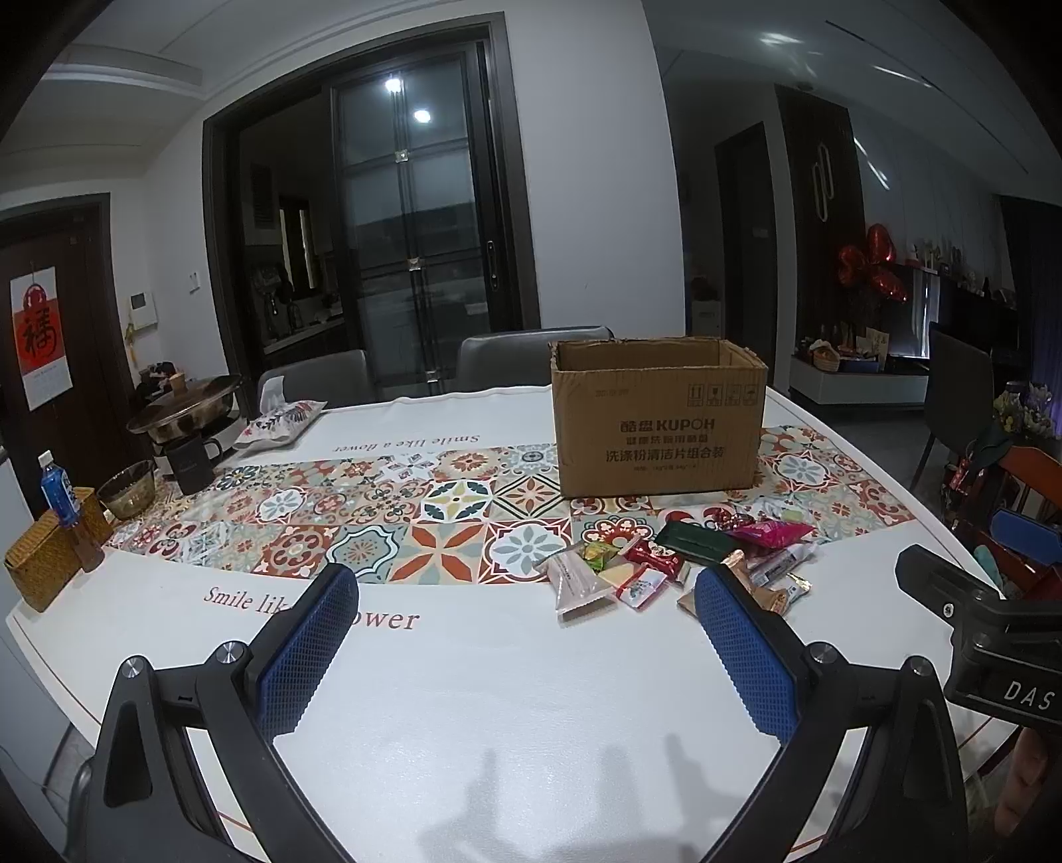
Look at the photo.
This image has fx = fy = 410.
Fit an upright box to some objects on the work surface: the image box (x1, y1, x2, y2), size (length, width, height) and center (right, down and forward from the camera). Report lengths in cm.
1. snack packet: [536, 543, 615, 617], [5.4, 4.6, 3.0], [3.6, 12.5, 32.2] cm
2. snack packet: [622, 538, 684, 580], [5.1, 2.0, 2.1], [11.0, 11.5, 33.6] cm

